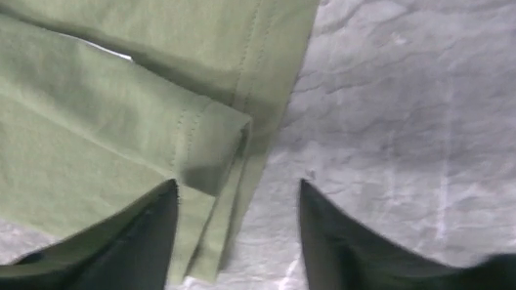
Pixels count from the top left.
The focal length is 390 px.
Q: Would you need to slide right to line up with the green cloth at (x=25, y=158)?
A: No
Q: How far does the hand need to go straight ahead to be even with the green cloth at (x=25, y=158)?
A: 3.4 centimeters
